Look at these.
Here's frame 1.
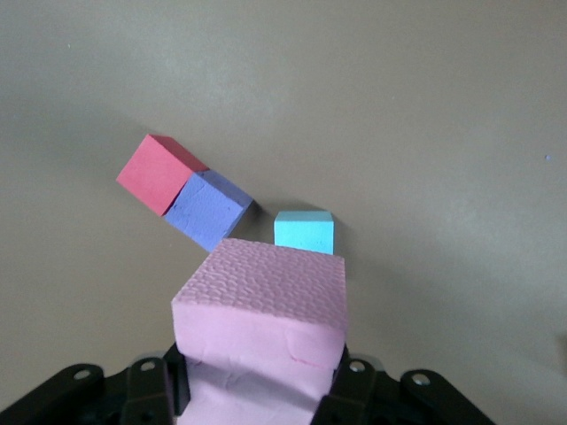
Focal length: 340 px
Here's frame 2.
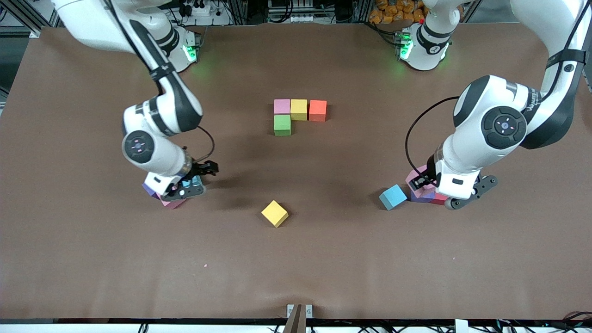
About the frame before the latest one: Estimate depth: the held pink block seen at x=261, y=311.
about 110 millimeters

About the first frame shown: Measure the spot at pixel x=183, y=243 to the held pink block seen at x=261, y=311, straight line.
about 329 millimeters

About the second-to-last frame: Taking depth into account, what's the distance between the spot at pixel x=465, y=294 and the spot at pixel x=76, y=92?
about 513 millimeters

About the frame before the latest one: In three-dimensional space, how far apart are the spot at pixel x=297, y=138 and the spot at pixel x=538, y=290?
about 335 millimeters

